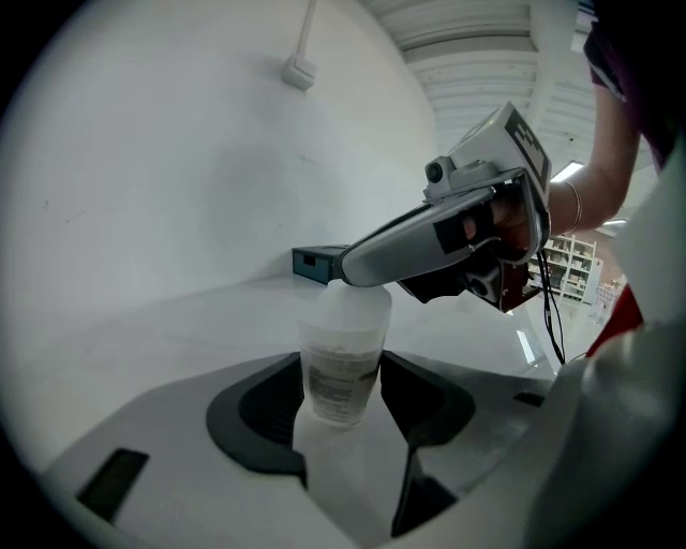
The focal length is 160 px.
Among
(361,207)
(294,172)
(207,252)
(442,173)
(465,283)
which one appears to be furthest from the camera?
(361,207)

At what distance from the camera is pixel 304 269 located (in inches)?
15.27

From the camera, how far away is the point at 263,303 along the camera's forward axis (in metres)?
0.252

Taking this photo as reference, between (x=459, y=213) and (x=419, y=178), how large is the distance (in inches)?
54.73

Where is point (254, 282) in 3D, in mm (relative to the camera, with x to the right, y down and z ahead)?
(-200, 17, 338)

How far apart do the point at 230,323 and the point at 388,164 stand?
0.897 metres

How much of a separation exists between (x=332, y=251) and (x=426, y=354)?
288 millimetres

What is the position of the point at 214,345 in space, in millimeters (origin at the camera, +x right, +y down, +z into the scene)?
(-145, 80, 146)

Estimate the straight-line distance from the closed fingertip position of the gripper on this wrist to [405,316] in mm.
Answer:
159

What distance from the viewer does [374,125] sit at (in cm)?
56.5

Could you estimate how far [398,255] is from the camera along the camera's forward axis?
0.083m

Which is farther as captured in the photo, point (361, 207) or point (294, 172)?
point (361, 207)

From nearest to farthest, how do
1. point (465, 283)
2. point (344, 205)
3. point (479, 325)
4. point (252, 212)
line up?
point (465, 283) → point (479, 325) → point (252, 212) → point (344, 205)

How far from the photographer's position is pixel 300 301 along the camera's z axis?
0.890ft

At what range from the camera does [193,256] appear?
0.243m

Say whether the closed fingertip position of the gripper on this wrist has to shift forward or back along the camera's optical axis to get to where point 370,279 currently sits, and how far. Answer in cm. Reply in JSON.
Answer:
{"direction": "back", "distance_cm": 1.8}

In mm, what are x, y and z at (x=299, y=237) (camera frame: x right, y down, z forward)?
(-119, -102, 426)

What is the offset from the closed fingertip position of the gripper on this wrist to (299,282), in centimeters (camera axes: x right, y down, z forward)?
(-10.7, -3.6, 25.0)

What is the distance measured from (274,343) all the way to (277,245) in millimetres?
275

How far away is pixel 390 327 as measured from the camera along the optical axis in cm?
21.2

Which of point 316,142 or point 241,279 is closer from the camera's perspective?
point 241,279

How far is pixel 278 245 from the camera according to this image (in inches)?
15.04

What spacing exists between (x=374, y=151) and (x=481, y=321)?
2.409ft

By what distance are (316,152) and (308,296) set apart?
1.332ft

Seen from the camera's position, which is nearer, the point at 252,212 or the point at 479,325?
the point at 479,325

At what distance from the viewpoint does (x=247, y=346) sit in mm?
155

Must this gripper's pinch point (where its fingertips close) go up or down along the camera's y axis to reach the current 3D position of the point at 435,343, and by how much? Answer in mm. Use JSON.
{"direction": "down", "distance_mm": 34}
